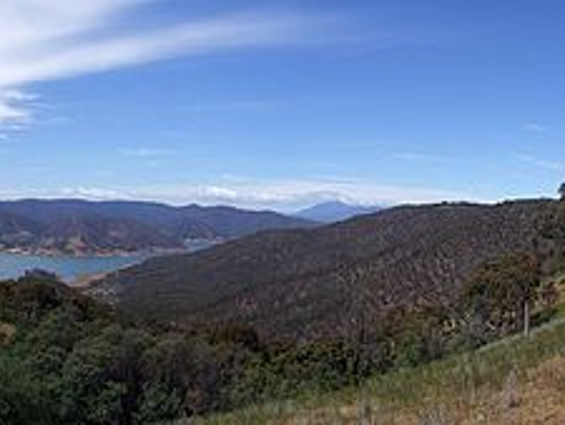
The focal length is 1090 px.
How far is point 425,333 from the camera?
7864 centimetres

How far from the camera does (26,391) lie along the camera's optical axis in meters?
39.8

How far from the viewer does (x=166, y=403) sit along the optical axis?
6231cm

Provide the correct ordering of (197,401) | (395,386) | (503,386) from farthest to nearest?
(197,401)
(395,386)
(503,386)

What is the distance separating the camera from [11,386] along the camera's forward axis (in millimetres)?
39286

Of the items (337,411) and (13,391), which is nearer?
(337,411)

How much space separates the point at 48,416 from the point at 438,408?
2751 cm

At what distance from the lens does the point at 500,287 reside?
84.4 m

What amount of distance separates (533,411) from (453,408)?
1836 mm

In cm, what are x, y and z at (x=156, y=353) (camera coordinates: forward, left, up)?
(6983, 810, -902)

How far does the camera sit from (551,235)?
69.0 meters

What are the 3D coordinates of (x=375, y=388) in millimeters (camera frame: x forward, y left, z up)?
(23670, -1822, -3670)

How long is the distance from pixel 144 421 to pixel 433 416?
43.5 meters

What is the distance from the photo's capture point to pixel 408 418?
17.5m

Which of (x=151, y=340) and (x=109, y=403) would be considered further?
(x=151, y=340)

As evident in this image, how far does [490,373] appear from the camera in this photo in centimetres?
2077

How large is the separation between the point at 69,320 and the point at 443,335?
25.9m

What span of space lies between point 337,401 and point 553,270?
58.9 metres

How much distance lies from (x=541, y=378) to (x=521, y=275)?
2598 inches

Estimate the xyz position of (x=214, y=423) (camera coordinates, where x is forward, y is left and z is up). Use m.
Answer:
(23.45, 1.49, -4.49)

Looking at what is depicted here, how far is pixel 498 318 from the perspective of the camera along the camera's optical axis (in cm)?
8452

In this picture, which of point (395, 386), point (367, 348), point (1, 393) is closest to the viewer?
point (395, 386)

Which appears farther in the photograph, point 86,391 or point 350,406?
point 86,391
